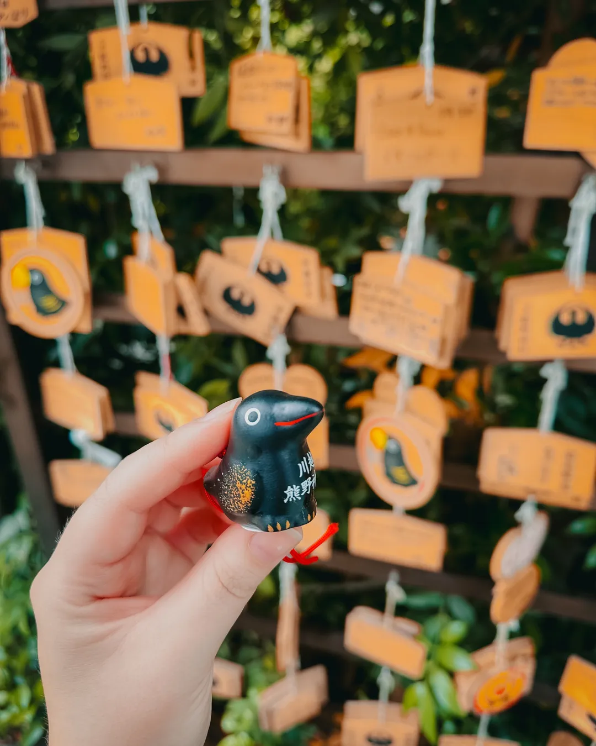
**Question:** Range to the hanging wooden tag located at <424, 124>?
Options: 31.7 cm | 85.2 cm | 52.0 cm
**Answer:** 85.2 cm

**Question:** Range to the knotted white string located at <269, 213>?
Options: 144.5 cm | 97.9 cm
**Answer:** 97.9 cm

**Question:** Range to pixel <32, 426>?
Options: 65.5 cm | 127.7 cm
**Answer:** 127.7 cm

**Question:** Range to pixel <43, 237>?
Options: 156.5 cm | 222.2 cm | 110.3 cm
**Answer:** 110.3 cm

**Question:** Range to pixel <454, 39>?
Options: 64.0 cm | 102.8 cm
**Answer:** 102.8 cm

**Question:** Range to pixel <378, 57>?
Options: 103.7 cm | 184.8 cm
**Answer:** 103.7 cm

